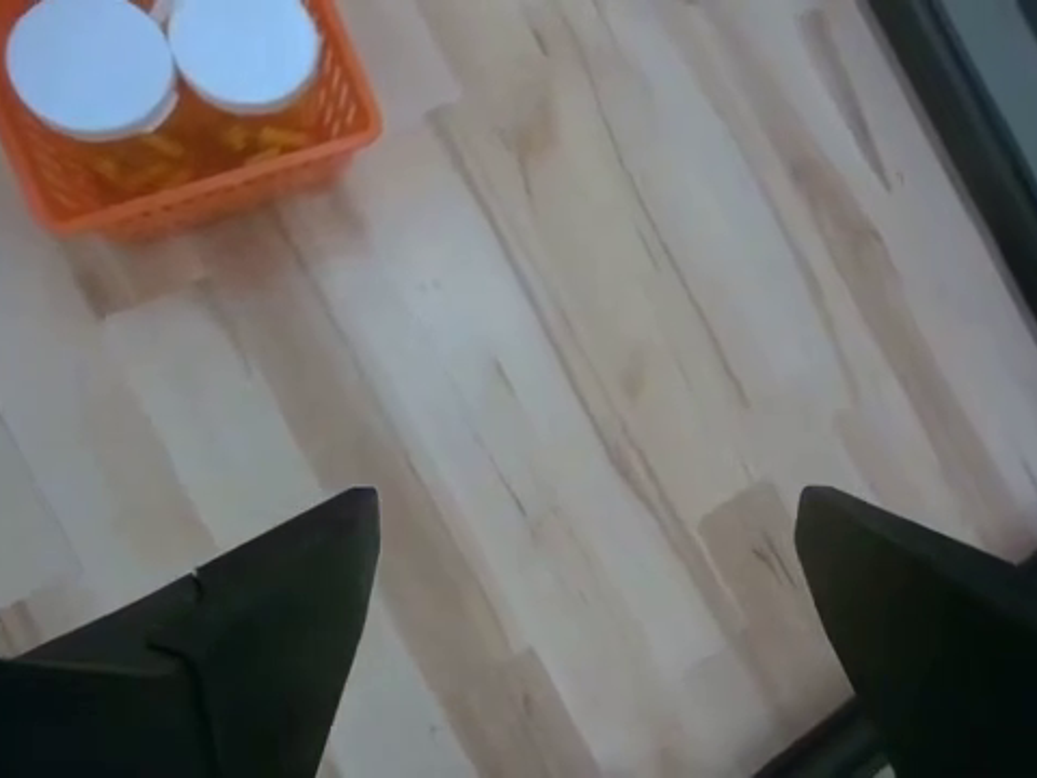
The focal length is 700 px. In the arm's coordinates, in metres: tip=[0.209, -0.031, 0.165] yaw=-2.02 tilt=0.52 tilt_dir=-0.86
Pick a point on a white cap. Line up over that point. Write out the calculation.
White cap: pixel (91, 65)
Where the gripper would land: (450, 486)
Gap right in the picture: about -0.119 m
Gap up in the picture: about 0.127 m
Picture right, in the arm's axes = (cos(yaw), sin(yaw)) = (cos(-2.02), sin(-2.02)) = (-0.434, -0.901)
Picture up, in the arm's axes = (-sin(yaw), cos(yaw)) = (0.901, -0.434)
Move = gap right * picture right + gap up * picture up = -0.119 * (-0.434, -0.901) + 0.127 * (0.901, -0.434) = (0.166, 0.052) m
Goal = tip + move = (0.209, -0.031) + (0.166, 0.052) = (0.375, 0.021) m
Distance to move = sqrt(0.166^2 + 0.052^2) = 0.174 m
Lined up already (within 0.02 m)? 0.174 >= 0.02, so no
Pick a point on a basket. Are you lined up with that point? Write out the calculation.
Basket: pixel (331, 117)
Where the gripper would land: (450, 486)
Gap right in the picture: about -0.051 m
Gap up in the picture: about 0.143 m
Picture right, in the arm's axes = (cos(yaw), sin(yaw)) = (cos(-2.02), sin(-2.02)) = (-0.434, -0.901)
Picture up, in the arm's axes = (-sin(yaw), cos(yaw)) = (0.901, -0.434)
Move = gap right * picture right + gap up * picture up = -0.051 * (-0.434, -0.901) + 0.143 * (0.901, -0.434) = (0.151, -0.016) m
Goal = tip + move = (0.209, -0.031) + (0.151, -0.016) = (0.360, -0.047) m
Distance to move = sqrt(0.151^2 + (-0.016)^2) = 0.152 m
Lined up (within 0.02 m)? 0.152 >= 0.02, so no
